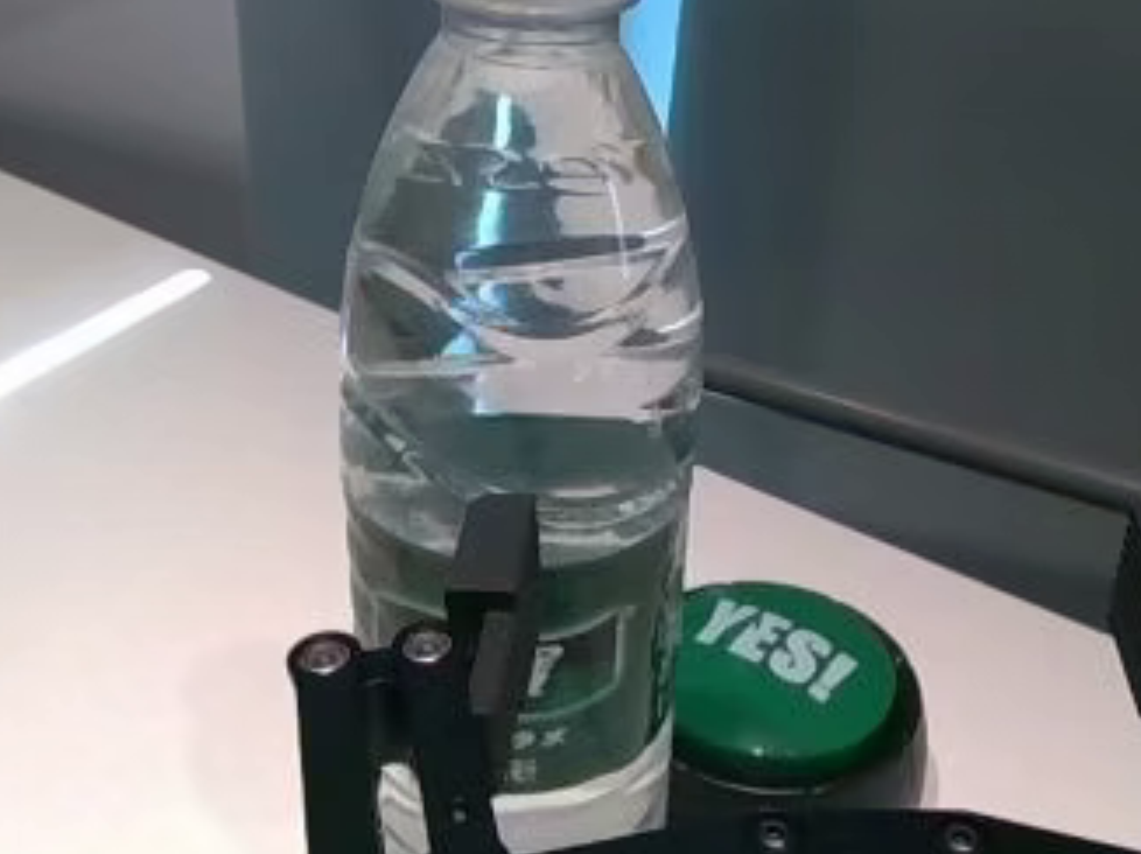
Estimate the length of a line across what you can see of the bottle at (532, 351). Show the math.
Real size ≈ 5.7 cm
Opposite edges: (344, 351), (698, 351)
Size in the image = 698 − 344 = 354 px
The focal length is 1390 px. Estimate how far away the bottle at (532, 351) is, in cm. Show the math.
Distance = focal length × real size / size in the image = 1390 × 5.7 / 354 = 22.4 cm
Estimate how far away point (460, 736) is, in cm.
13.8
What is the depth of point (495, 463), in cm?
21.7
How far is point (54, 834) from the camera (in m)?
0.32
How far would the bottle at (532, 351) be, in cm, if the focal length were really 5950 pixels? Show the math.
Distance = focal length × real size / size in the image = 5950 × 5.7 / 354 = 95.8 cm
